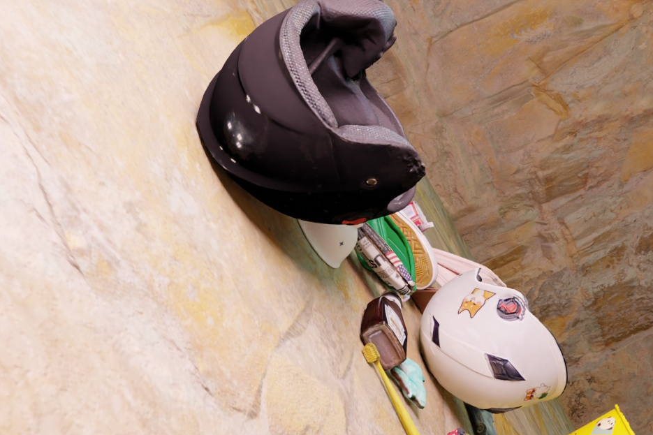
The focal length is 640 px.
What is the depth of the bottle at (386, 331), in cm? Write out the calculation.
Edge pixels: (375, 298), (388, 371)
Real size ~ 10.9 cm
Apparent size = sqrt((388 - 375)**2 + (371 - 298)**2) = 74 px
Distance from the camera = focal length * real size / apparent size = 640 * 10.9 / 74 = 94.3 cm
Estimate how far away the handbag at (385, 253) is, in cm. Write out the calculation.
Edge pixels: (357, 237), (416, 287)
Real size ~ 13.4 cm
Apparent size = sqrt((416 - 357)**2 + (287 - 237)**2) = 77 px
Distance from the camera = focal length * real size / apparent size = 640 * 13.4 / 77 = 111.4 cm
